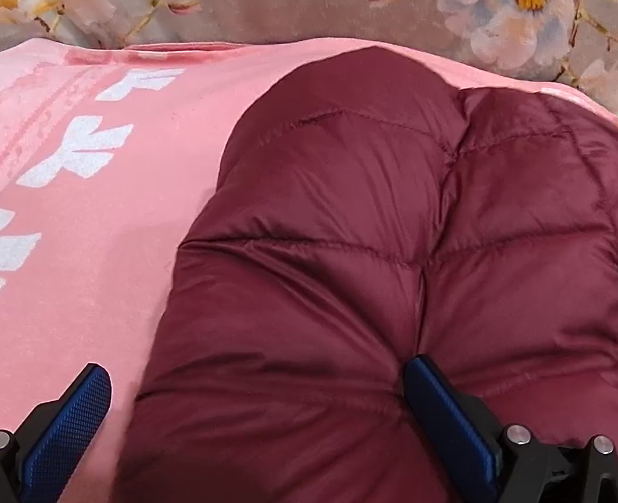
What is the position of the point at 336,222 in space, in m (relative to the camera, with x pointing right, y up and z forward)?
(0.009, 0.009, 0.113)

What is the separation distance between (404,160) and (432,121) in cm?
3.1

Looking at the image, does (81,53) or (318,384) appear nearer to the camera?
(318,384)

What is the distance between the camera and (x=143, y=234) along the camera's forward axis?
200 mm

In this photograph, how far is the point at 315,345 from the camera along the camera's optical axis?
99 mm

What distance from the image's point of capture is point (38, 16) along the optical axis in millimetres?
329

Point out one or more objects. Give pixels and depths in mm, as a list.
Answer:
- pink blanket (21, 170): 251 mm
- maroon quilted puffer jacket (370, 286): 110 mm

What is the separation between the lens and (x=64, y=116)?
303 mm

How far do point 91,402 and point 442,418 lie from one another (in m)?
0.10

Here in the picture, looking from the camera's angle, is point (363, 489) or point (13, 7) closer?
point (363, 489)

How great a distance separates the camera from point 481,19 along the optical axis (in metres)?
0.35

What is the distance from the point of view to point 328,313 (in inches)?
4.12

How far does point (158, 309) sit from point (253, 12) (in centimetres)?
38.9

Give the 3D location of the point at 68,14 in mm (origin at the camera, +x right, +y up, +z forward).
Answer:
(-327, 349, 344)

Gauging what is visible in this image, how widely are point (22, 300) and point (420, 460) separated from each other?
0.696 ft

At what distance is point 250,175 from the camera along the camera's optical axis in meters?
0.13

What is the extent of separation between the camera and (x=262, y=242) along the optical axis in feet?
0.36
